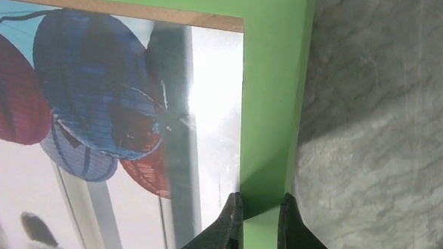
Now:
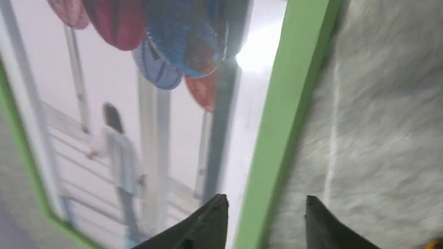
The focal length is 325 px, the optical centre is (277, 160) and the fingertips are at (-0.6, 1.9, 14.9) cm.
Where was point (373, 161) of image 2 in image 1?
[345, 202]
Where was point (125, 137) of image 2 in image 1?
out of view
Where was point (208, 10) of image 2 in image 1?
[130, 69]
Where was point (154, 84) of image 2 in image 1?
[81, 178]
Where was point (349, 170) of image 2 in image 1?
[323, 216]
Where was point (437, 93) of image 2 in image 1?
[390, 121]
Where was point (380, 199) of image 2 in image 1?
[362, 236]
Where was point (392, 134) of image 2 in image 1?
[356, 171]
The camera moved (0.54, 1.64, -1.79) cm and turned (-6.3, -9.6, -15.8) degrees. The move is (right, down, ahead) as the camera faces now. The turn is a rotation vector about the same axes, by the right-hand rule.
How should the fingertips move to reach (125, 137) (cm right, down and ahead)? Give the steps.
Match in image 1: out of view, so can't triangulate
Depth by eye ≈ 29.0 cm
Right of the camera = (x - centre x) × depth / focal length = (125 - 277) × 29.0 / 325 = -13.6 cm
Down from the camera = (y - centre y) × depth / focal length = (137 - 160) × 29.0 / 325 = -2.1 cm
From the fingertips = (right, down, depth) - fingertips = (-13.6, -2.1, 29.0) - (-0.6, 1.9, 14.9) = (-13.0, -4.0, 14.1) cm
Would closing now pinch that exact spot? no
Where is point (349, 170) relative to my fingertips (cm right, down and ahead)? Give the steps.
Match in image 1: (323, 216)
Lens distortion: small
Without the rotation = (323, 216) rotated by (6.3, 9.6, 15.8) degrees = (366, 200)
Parallax in y = 200 - 170 = 30 px
Pixels from centre = 200 - 160 = 40 px
Depth = (focal length × move down - pixels from centre × move ahead) / parallax = (325 × 1.64 - 40 × (-1.79)) / 30 = (533 - (-71.6)) / 30 = 604.6 / 30 = 20.2 cm
Right of the camera = (x - centre x) × depth / focal length = (349 - 277) × 20.2 / 325 = 4.5 cm
Down from the camera = (y - centre y) × depth / focal length = (170 - 160) × 20.2 / 325 = 0.6 cm
From the fingertips = (right, down, depth) - fingertips = (4.5, 0.6, 20.2) - (-0.6, 1.9, 14.9) = (5.1, -1.3, 5.3) cm
Would closing now pinch that exact spot? no
